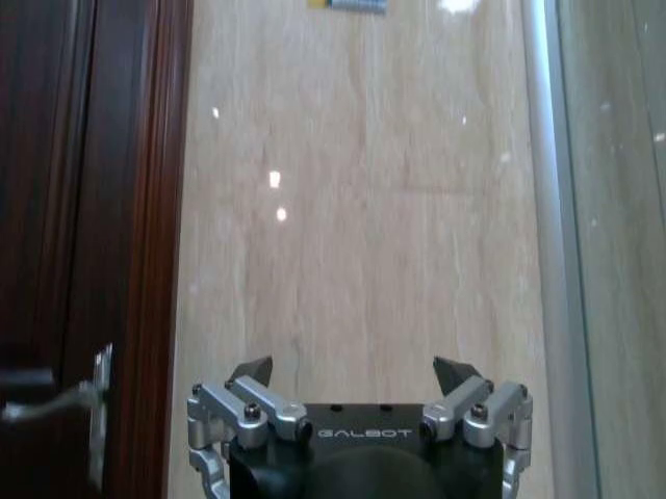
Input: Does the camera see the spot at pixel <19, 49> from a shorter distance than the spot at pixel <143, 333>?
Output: No.
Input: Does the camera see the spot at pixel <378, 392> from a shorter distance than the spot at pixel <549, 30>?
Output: Yes.
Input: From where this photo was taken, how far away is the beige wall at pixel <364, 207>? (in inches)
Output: 19 inches.
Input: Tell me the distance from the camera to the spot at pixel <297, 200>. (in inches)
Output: 18 inches.
